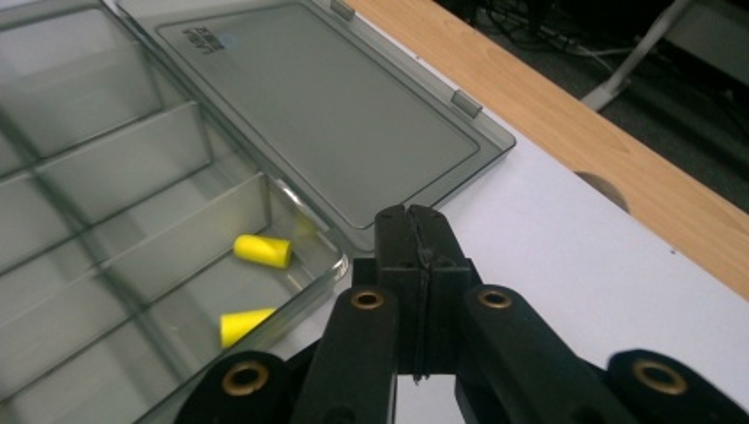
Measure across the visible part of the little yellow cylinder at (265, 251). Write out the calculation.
True size ≈ 2.5 cm
Opposite edges: (233, 246), (291, 255)
Apparent size = √((291 - 233)² + (255 - 246)²) = 59 px
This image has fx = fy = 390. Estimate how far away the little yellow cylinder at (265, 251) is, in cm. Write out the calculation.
Depth = focal length × true size / apparent size = 390 × 2.5 / 59 = 16.5 cm
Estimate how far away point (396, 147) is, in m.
0.219
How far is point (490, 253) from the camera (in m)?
0.198
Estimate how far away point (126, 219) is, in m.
0.174
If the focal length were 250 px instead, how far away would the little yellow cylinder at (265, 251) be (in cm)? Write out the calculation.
Depth = focal length × true size / apparent size = 250 × 2.5 / 59 = 10.6 cm
